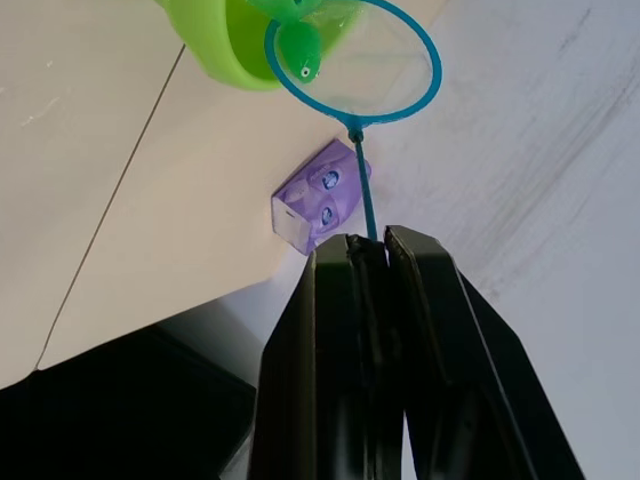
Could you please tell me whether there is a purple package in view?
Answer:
Yes, there is a purple package in view.
How far off is the spot at (306, 1) from whoever took this picture? A rough figure will do.
Answer:
179 mm
The spot at (58, 8) and the spot at (442, 150): which one is nearer to the camera?
Answer:
The spot at (58, 8)
What's the distance from my viewpoint to the spot at (68, 284)? A rough figure will do.
Answer:
365 mm
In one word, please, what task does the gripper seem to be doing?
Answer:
Scooping
What depth does the camera see the green toy fish @ (295, 37) at? A rough figure will do.
Answer:
177 mm
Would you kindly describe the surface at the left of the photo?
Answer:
It is a pale, smooth surface with a thin dark line running across it.
